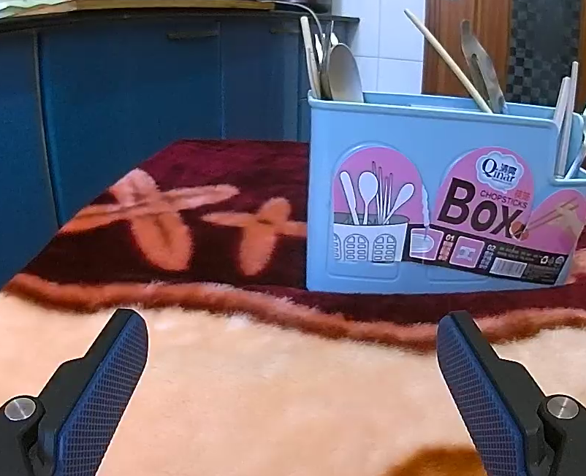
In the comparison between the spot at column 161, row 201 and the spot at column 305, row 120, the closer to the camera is the spot at column 161, row 201.
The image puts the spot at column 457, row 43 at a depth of 4 feet.
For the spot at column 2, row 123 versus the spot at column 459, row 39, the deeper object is the spot at column 459, row 39.
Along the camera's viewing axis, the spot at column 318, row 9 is 5 feet out.
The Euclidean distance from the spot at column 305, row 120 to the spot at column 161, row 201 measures 4 feet.
